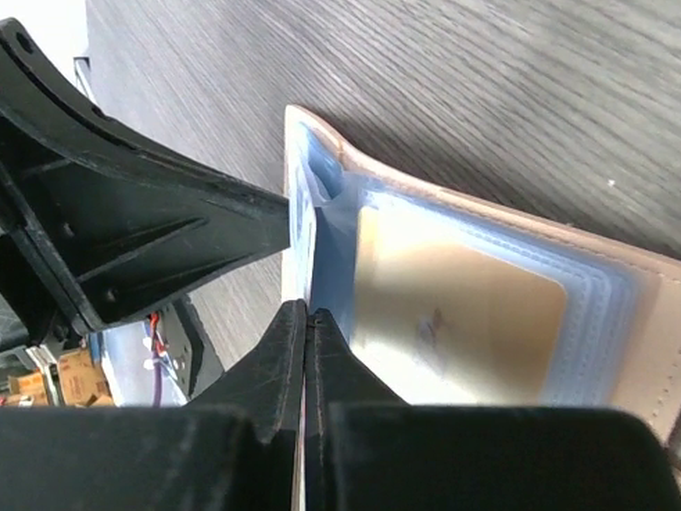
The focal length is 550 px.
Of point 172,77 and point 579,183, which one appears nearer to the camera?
point 579,183

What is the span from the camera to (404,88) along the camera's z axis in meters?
0.151

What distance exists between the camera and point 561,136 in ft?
0.375

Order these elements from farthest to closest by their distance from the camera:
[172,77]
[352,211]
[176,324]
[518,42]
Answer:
[176,324] → [172,77] → [352,211] → [518,42]

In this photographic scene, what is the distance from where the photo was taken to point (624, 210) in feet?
0.349

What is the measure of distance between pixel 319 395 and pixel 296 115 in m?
0.137

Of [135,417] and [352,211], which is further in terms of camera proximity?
[352,211]

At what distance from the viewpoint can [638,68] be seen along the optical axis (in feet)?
0.323

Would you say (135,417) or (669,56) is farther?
(669,56)

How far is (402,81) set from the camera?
151 mm

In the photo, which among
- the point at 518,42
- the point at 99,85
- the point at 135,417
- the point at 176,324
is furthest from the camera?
the point at 99,85

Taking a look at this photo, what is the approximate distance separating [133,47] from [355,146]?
0.904ft

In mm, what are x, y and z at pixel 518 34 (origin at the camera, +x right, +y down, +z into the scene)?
(38, -48, 118)

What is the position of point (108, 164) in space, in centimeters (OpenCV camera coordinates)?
(-7.1, -2.8, 16.3)

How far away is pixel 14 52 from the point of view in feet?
0.527

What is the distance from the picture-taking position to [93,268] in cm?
17.7

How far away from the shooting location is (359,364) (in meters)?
0.099

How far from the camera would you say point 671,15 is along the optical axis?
9.2 centimetres

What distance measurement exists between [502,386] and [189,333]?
0.284 meters

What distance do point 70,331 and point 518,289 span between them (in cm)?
14.8

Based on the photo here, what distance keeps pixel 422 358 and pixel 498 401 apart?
2.6cm

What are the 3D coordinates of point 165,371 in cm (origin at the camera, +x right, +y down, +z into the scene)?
(-15.6, 10.3, 47.7)

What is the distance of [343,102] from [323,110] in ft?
0.041
